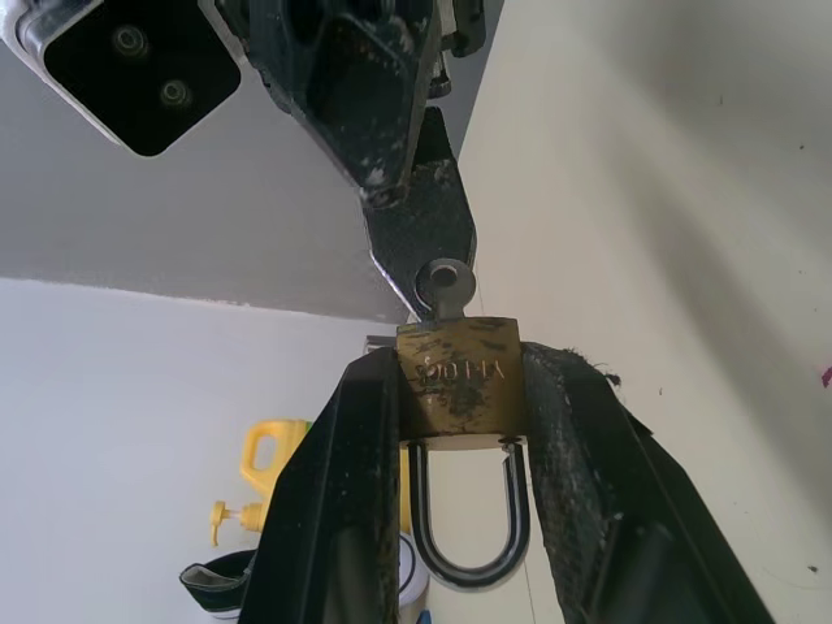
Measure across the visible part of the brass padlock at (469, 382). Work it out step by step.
True size ≈ 2.0 cm
Edges: (409, 385), (523, 380)
Size in the image = sqrt((523 - 409)^2 + (385 - 380)^2) = 114 px
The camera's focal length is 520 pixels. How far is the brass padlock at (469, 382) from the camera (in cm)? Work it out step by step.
Distance = focal length * true size / size in the image = 520 * 2.0 / 114 = 9.1 cm
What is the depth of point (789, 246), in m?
0.153
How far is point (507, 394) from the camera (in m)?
0.089
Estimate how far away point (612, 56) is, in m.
0.267
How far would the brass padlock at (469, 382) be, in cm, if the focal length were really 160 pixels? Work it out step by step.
Distance = focal length * true size / size in the image = 160 * 2.0 / 114 = 2.8 cm
